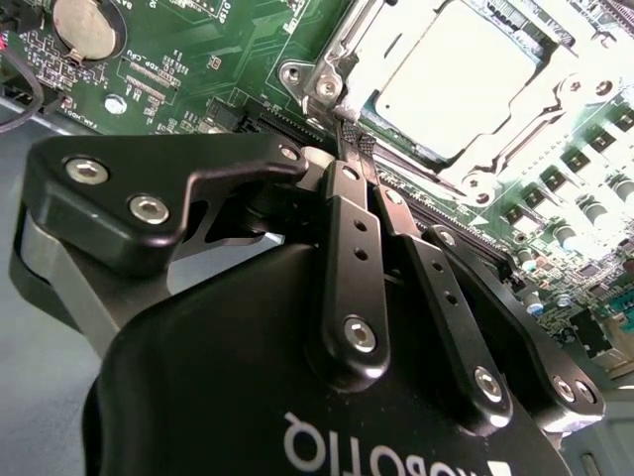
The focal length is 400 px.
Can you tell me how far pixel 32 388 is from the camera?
243mm

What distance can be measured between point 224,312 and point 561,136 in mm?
144

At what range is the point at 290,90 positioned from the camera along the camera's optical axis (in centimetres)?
14.2

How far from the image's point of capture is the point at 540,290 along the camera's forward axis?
0.660 ft

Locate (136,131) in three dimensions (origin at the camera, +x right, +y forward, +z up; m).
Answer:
(-0.072, 0.158, 0.042)

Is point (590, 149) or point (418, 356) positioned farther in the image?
point (590, 149)

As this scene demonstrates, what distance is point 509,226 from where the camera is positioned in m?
0.18

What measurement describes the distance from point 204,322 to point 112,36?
0.11m

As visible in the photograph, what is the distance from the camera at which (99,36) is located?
0.424ft

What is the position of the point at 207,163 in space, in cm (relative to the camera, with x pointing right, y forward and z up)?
(-2.6, 9.4, 1.8)

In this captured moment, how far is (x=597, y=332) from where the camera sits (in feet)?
0.65

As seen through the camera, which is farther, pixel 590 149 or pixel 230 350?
pixel 590 149

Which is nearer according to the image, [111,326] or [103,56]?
[111,326]

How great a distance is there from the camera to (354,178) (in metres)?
0.13

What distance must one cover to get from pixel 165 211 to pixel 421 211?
11.9 cm

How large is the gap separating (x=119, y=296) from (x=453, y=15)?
0.12 m

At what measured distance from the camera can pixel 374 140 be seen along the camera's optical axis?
0.15 meters

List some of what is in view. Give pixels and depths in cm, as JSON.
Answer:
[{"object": "cpu cover", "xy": [475, 169], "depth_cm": 15.3}]
